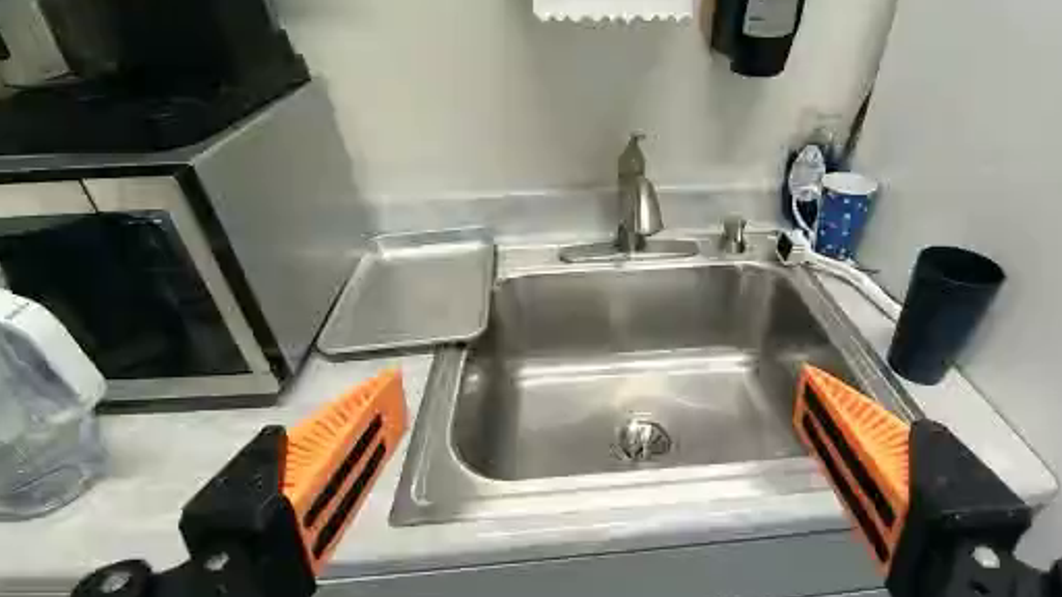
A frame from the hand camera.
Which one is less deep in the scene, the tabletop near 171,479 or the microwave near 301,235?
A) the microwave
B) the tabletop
B
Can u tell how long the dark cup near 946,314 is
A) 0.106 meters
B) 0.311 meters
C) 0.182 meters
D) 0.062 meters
C
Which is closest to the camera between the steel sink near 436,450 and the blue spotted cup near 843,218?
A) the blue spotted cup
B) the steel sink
B
